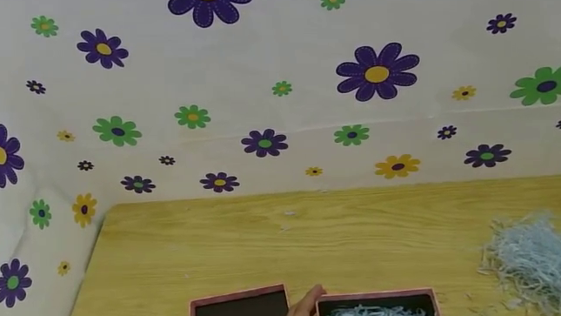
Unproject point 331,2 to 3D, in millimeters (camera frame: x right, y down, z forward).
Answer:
(53, -182, 489)

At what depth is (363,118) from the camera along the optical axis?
0.629 meters

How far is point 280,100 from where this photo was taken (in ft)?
1.973

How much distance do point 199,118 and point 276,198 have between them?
0.233 metres

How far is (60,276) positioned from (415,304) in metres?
0.550

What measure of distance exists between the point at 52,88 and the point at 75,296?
0.386 metres

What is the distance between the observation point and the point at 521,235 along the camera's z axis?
0.598 m

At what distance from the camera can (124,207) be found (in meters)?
0.817

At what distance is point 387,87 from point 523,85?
16.6 centimetres

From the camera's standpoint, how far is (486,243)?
2.116ft

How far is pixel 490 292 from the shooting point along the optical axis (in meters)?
0.596

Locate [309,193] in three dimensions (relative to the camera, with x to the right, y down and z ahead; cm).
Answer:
(5.1, 7.3, 77.4)

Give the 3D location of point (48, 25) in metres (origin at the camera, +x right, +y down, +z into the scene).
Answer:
(-0.272, -0.171, 0.503)

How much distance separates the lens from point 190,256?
0.706 m

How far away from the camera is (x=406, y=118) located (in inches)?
24.73

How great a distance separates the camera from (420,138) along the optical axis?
661 millimetres

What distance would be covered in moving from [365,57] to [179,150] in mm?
327
